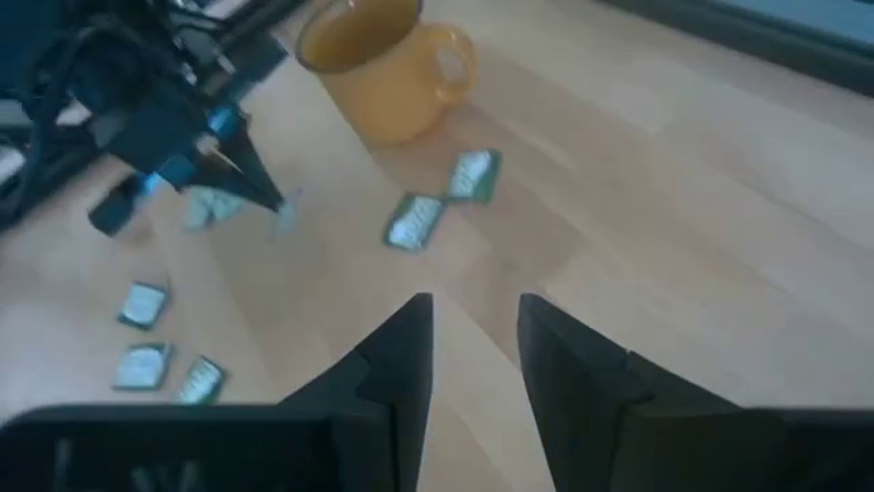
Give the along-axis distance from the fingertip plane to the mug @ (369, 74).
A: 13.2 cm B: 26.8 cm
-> B
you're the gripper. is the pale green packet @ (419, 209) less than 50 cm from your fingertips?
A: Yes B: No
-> A
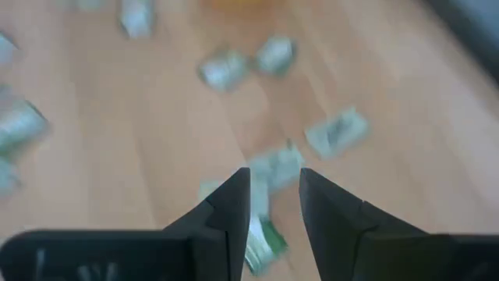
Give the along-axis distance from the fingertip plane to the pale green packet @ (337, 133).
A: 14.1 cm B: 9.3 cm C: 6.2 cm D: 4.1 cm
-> A
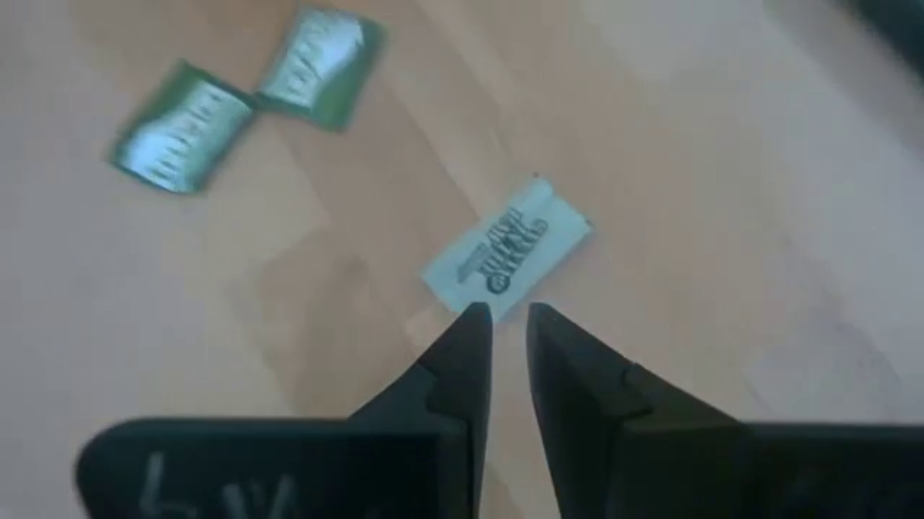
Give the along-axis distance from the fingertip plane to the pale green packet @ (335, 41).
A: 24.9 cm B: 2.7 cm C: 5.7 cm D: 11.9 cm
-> D
